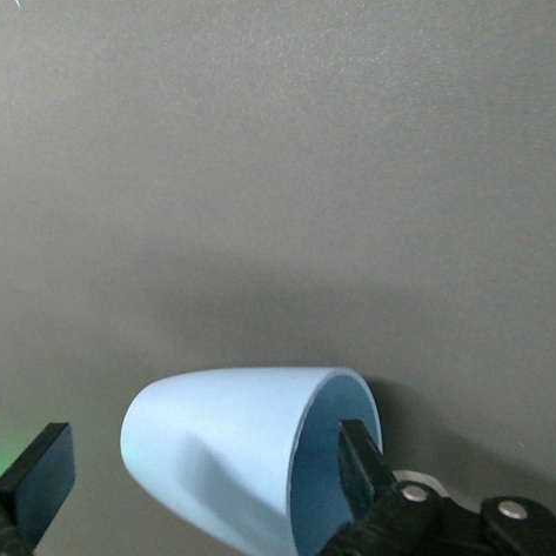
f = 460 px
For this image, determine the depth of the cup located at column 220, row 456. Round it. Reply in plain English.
16 centimeters or so.

